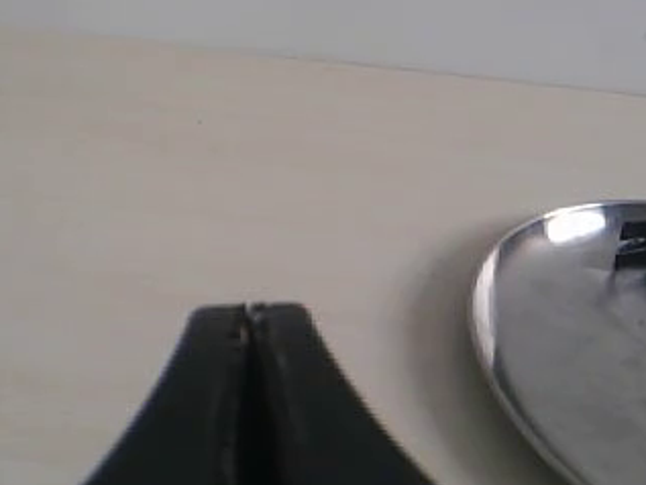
Question: In three-dimensional space, how far apart are the plate at <587, 363> and the point at <323, 353>? A rough figure will do.
Answer: about 38 cm

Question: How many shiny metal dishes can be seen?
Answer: Just one

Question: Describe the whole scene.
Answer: A pale, light wood-toned surface fills most of the view, with a whitish area beyond its far edge. A round, shiny metal dish is partly cut off at the right, and the dark gripper fingers reach in from the bottom, close together.

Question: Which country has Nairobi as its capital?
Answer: Nairobi is the capital of Kenya.

Question: How much more distant than the point at <323, 353> is the point at <353, 257>? A rough figure will do.
Answer: about 40 cm

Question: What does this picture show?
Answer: It shows a shiny metal dish on a pale tabletop, with the dark fingers of a gripper in the foreground.

